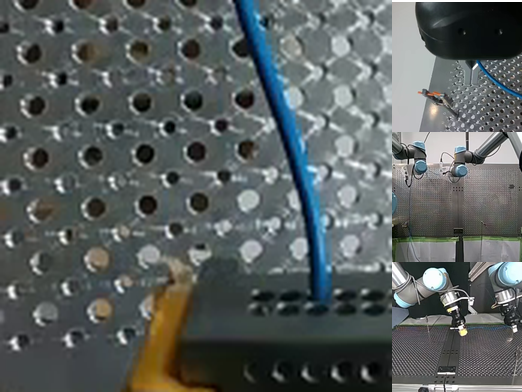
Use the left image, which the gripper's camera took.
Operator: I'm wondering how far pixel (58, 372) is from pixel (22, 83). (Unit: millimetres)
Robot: 112 millimetres
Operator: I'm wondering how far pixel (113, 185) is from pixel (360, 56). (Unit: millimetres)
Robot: 109 millimetres
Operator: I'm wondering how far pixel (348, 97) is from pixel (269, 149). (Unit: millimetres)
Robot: 38 millimetres
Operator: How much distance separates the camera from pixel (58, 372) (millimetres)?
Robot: 364 millimetres
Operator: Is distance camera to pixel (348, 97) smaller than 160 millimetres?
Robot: no
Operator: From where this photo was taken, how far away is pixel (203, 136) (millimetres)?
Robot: 358 millimetres
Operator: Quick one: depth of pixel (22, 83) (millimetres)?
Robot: 359 millimetres
